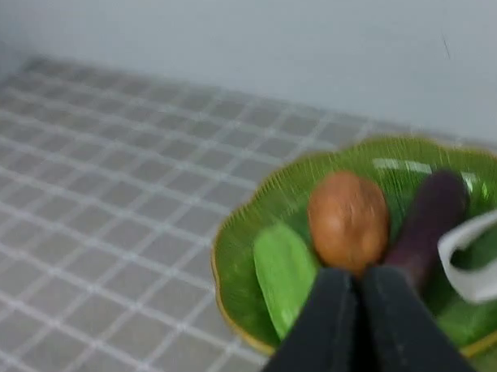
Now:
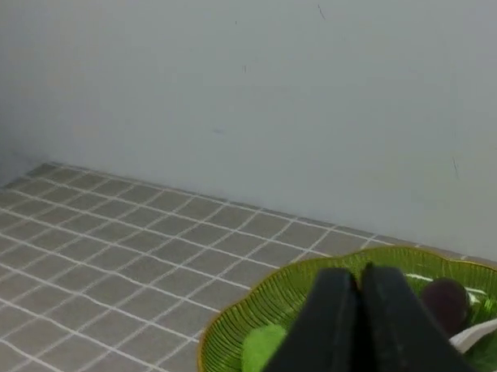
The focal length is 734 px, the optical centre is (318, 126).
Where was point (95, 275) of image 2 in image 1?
[102, 180]
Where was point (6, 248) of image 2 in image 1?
[9, 154]
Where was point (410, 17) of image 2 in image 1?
out of view
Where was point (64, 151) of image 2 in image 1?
[52, 48]
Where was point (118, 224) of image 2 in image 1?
[117, 122]
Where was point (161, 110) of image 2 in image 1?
[145, 4]
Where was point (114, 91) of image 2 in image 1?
out of view
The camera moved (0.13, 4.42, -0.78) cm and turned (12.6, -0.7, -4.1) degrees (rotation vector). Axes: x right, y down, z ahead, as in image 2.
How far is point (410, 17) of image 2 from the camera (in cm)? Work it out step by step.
In image 1: out of view, so can't triangulate
Depth by eye ≈ 56.7 cm
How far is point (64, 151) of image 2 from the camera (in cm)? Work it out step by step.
In image 1: (52, 48)
Lens distortion: small
Without the rotation = (52, 48) rotated by (-12.6, 0.7, 4.1) degrees = (63, 191)
Disparity in y = 191 - 151 = 40 px
Pixels from centre = 191 - 126 = 65 px
Depth = (focal length · move down - pixels from centre · move ahead) / disparity = (734 · 4.42 - 65 · (-0.78)) / 40 = (3244.28 - (-50.7)) / 40 = 3294.98 / 40 = 82.4 cm
